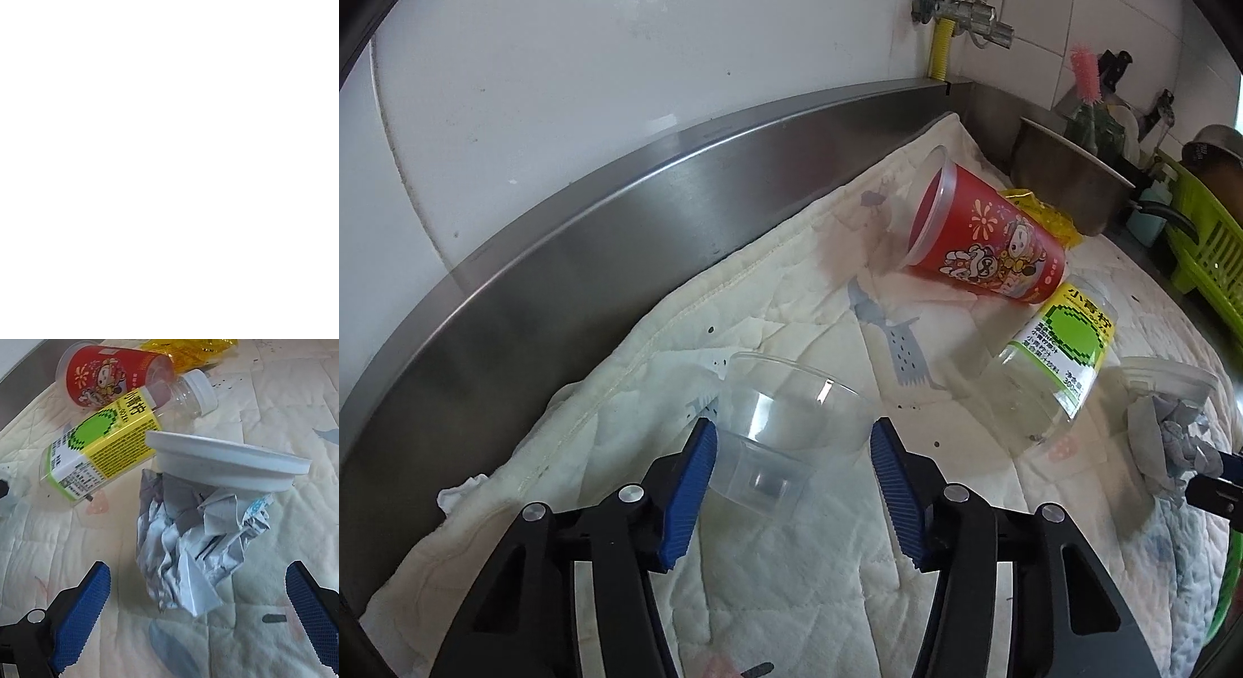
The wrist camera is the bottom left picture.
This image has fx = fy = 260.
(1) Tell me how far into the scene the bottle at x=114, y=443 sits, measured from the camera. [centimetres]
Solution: 18.5
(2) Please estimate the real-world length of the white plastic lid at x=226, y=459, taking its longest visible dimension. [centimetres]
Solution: 6.7
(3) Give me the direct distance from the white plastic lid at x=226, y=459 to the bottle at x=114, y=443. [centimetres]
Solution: 11.4
